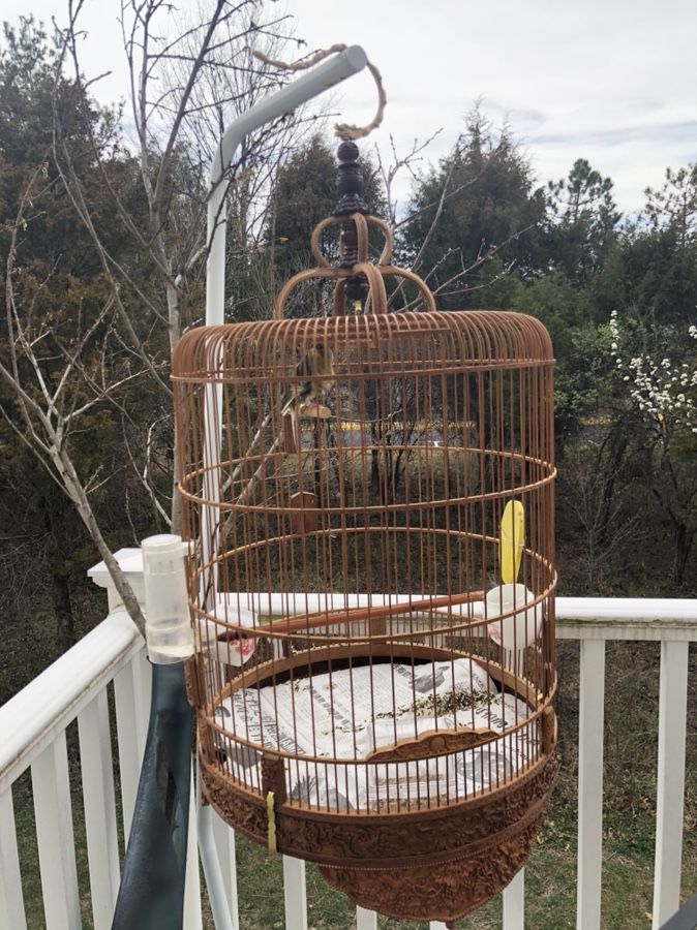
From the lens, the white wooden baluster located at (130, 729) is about 1214 mm away.
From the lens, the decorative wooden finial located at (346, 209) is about 962 mm away.
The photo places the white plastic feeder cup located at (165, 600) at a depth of 948 mm.
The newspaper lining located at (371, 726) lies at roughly 981 mm from the camera.
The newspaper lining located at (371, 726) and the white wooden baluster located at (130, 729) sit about 361 mm from each other.
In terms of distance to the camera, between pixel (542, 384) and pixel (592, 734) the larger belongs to pixel (592, 734).
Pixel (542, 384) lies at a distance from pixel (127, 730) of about 608 mm.
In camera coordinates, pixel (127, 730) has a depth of 1213 mm.
